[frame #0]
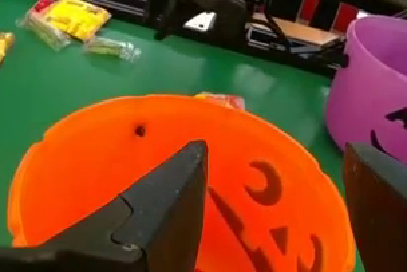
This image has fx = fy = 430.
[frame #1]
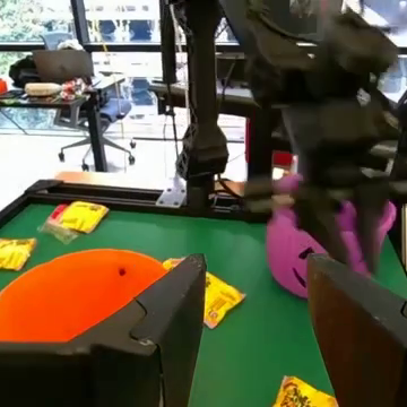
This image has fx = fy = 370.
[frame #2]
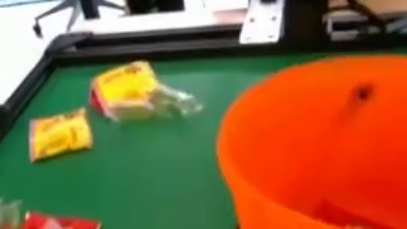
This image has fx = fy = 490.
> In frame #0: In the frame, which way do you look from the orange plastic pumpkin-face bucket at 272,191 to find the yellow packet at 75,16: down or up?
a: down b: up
b
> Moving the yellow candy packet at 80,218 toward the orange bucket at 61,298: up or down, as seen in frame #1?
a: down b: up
a
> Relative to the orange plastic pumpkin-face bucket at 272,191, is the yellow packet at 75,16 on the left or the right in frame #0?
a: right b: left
b
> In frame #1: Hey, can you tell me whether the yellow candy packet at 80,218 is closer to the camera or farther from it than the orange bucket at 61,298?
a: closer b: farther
b
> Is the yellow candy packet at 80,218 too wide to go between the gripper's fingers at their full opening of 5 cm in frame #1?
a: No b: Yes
b
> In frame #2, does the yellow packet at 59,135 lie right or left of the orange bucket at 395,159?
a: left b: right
a
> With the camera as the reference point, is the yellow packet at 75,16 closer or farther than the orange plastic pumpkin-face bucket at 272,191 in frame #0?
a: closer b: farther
b
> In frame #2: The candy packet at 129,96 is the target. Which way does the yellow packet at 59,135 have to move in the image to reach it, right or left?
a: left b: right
b
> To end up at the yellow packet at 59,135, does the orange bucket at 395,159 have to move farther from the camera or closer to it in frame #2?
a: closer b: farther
b
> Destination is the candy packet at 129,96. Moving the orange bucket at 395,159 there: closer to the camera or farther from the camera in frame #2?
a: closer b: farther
b
